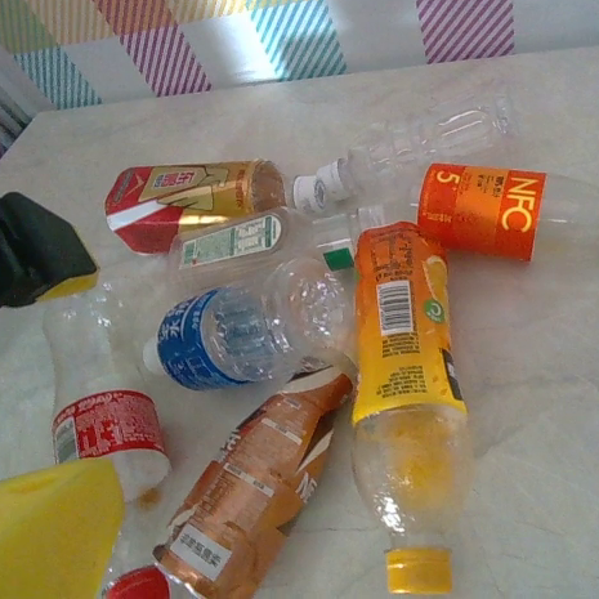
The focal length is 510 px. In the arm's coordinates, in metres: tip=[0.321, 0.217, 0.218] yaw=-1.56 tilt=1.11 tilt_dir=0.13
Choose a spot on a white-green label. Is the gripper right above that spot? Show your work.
White-green label: at (250, 237)
Spot straight below the gripper: (474, 597)
Error right in the image ~ -0.121 m
Error up in the image ~ 0.215 m
Image right, in the arm's axes = (cos(yaw), sin(yaw)) = (cos(-1.56), sin(-1.56)) = (0.011, -1.000)
Image up, in the arm's axes = (-sin(yaw), cos(yaw)) = (1.000, 0.011)
Move = error right * image right + error up * image up = -0.121 * (0.011, -1.000) + 0.215 * (1.000, 0.011) = (0.214, 0.123) m
Target = tip + move = (0.321, 0.217) + (0.214, 0.123) = (0.535, 0.340) m
Length of the move = sqrt(0.214**2 + 0.123**2) = 0.247 m
Lined up (within 0.02 m)? 0.247 >= 0.02, so no
